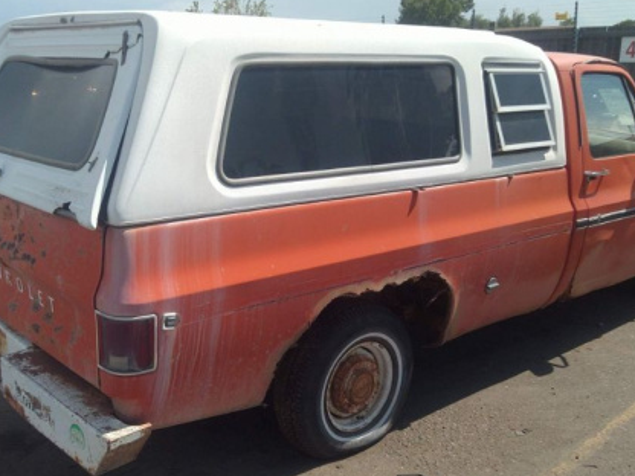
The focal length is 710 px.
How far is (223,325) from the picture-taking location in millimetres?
2749

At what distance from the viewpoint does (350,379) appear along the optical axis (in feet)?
11.4

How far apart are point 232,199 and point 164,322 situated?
1.83ft

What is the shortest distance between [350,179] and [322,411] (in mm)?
1097

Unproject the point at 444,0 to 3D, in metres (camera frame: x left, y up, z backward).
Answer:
(-11.58, 21.55, -66.54)

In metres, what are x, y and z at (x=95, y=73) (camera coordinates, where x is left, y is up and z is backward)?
(0.91, 0.67, -2.93)

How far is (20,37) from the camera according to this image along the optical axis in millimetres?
3596

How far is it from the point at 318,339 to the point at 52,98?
1602 millimetres

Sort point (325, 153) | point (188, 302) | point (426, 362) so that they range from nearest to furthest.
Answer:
1. point (188, 302)
2. point (325, 153)
3. point (426, 362)

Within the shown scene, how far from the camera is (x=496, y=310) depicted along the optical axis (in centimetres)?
406

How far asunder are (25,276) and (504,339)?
345 cm

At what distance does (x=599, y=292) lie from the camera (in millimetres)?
6233

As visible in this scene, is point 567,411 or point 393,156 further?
point 567,411

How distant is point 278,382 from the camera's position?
328cm

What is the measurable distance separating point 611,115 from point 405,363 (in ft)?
7.49

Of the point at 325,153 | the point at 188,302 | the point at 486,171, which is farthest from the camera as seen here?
the point at 486,171

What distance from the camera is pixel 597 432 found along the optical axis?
387cm

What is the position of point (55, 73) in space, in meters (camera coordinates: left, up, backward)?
(1.18, 0.74, -3.23)

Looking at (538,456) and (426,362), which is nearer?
(538,456)

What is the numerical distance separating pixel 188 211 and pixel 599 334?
3780 millimetres

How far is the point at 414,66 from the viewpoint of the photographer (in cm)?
354

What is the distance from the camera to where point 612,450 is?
12.1 ft

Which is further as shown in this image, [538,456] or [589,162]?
[589,162]
